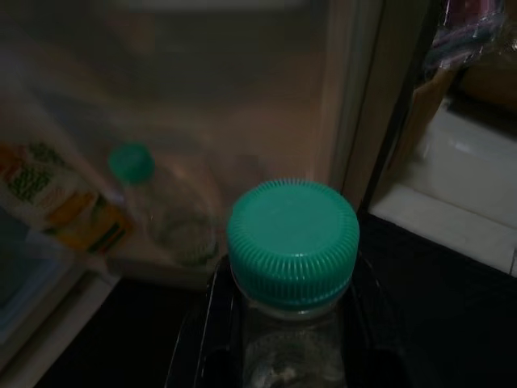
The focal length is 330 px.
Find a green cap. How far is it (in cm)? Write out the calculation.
Location: (293, 230)
Edge pixels: (292, 179), (292, 309)
Apparent size = 309 − 179 = 130 px
Physical size ≈ 3.0 cm
Distance from the camera = focal length × physical size ÷ apparent size = 330 × 3.0 ÷ 130 = 7.6 cm
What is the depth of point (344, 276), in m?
0.070
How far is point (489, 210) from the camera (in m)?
0.629
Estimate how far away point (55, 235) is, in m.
0.312
